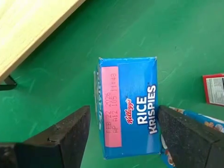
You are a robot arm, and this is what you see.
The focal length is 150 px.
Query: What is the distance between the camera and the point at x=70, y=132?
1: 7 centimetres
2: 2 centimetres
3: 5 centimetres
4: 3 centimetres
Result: 1
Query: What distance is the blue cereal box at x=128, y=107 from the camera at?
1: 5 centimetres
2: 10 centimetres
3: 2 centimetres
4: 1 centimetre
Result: 2
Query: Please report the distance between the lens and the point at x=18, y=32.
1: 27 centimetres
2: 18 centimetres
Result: 2
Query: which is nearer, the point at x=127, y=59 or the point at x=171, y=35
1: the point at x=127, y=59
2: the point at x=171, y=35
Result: 1
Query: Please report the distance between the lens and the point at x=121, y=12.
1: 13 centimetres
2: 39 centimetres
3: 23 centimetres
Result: 3
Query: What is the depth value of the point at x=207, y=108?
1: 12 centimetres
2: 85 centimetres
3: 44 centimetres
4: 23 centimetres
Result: 4
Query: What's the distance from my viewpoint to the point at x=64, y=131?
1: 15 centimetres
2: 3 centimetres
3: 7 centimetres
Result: 3
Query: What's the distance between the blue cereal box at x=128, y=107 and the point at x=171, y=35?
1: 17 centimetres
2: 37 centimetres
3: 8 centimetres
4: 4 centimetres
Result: 1
